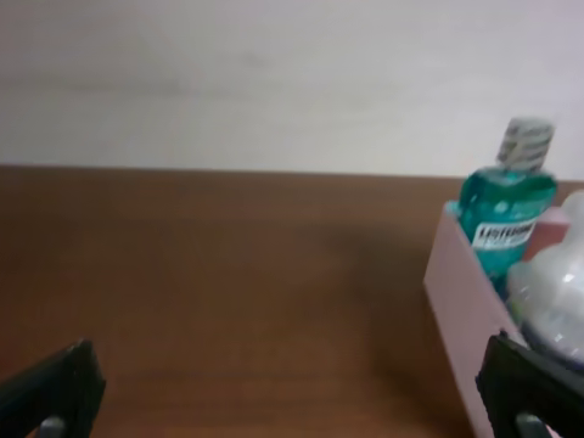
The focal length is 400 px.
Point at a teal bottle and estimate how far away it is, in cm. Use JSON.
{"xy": [507, 190], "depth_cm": 30.5}
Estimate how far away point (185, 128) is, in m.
0.598
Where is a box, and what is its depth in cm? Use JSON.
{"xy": [467, 305], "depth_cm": 29.8}
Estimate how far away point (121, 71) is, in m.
0.555
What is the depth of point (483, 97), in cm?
57.8
